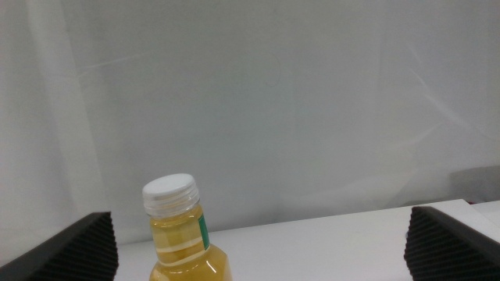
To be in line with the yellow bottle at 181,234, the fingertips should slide 5.3 centimetres left.
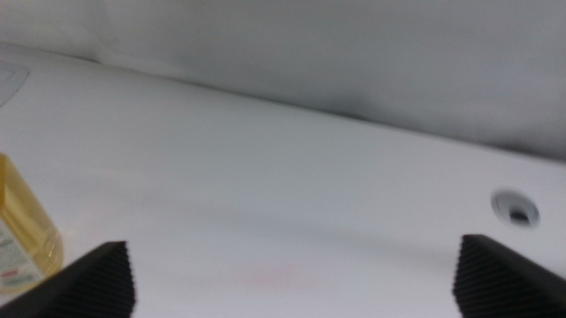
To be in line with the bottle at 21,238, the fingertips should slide 20.6 centimetres left.
